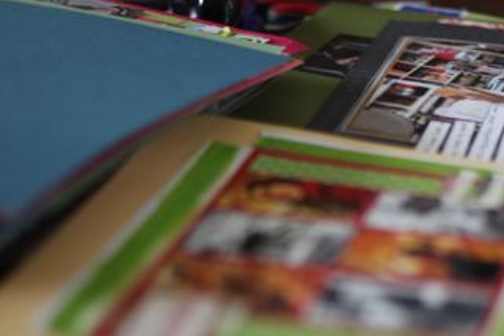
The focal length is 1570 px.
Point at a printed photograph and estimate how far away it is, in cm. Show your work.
Location: (401, 306)
Edge pixels: (316, 302), (487, 310)
Size in pixels = sqrt((487 - 316)^2 + (310 - 302)^2) = 171 px
Physical size ≈ 7.5 cm
Depth = focal length * physical size / size in pixels = 1570 * 7.5 / 171 = 68.9 cm
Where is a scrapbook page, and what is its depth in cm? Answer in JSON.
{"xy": [357, 281], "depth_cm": 70.4}
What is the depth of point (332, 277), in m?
0.71
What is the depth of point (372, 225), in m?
0.76
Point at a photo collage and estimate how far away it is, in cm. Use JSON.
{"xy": [325, 261], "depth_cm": 72.0}
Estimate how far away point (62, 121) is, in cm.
78.0
